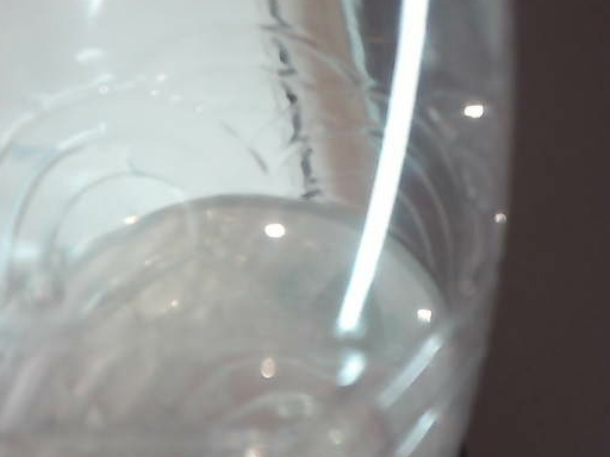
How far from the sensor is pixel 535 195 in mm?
389

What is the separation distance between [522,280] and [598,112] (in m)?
0.13

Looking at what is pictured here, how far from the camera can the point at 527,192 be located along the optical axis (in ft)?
1.29

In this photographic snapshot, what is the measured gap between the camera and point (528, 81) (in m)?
0.40

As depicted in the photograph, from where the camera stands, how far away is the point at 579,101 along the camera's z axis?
0.38m

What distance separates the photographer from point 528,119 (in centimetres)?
39.7

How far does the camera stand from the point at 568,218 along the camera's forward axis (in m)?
0.38

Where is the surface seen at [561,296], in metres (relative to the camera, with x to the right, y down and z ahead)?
(0.173, 0.046, 0.369)

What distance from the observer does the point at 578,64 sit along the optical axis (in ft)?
1.24

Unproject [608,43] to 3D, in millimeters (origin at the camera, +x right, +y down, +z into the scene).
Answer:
(206, -126, 367)

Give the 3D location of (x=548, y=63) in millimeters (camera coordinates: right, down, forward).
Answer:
(175, -119, 388)

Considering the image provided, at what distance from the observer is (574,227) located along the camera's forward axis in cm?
37.3

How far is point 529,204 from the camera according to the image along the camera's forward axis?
0.39 m
